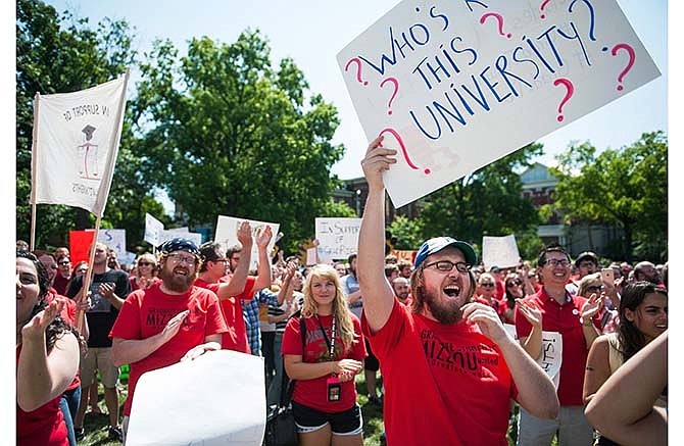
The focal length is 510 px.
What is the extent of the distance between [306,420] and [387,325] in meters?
2.09

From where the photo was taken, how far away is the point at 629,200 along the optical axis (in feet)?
132

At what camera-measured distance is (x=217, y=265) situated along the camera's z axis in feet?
15.8

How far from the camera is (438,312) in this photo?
2381 mm

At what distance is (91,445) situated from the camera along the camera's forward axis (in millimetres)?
5430

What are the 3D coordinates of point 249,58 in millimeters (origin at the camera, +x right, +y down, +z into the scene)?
(-5224, -9293, 29062)

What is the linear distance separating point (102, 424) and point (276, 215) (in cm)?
2097

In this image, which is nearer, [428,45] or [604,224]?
[428,45]

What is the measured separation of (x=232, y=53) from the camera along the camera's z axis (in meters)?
28.5

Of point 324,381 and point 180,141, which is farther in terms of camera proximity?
point 180,141

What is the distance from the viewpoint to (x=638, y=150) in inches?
1614

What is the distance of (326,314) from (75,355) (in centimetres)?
234

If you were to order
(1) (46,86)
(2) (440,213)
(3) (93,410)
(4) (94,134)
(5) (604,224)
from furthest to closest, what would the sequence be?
(5) (604,224)
(2) (440,213)
(1) (46,86)
(3) (93,410)
(4) (94,134)

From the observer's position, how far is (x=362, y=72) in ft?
7.74

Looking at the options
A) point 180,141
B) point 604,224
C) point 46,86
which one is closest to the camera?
point 46,86

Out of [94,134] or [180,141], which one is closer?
[94,134]

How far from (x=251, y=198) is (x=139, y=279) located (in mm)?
19196

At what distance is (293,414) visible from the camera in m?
4.14

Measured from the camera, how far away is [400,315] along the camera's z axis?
2295mm

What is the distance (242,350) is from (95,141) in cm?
226

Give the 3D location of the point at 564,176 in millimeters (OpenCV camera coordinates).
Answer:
(19344, -4091, 44781)

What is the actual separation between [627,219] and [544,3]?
4529cm

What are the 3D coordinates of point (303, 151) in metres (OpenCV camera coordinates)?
(-2.09, -3.90, 28.06)
